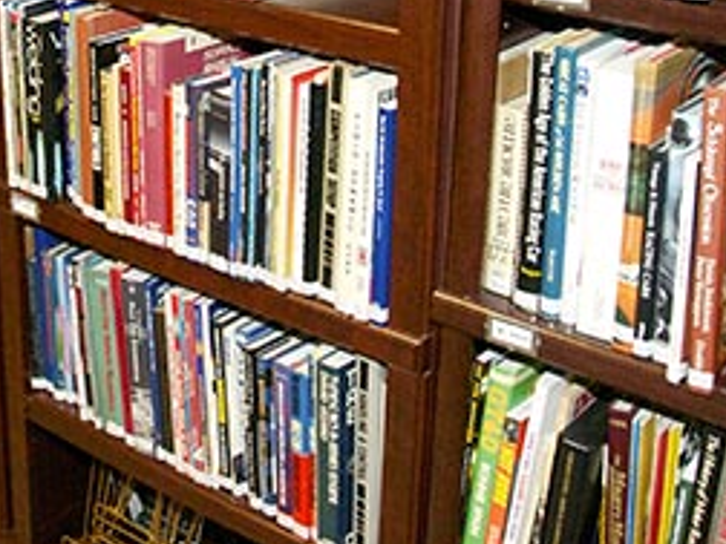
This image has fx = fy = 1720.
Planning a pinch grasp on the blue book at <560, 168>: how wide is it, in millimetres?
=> I'd say 22 mm.
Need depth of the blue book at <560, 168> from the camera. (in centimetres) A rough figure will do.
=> Around 162 cm.
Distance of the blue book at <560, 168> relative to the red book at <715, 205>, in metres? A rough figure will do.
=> Somewhere around 0.16 m.
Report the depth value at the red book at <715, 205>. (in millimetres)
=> Estimated at 1514 mm.
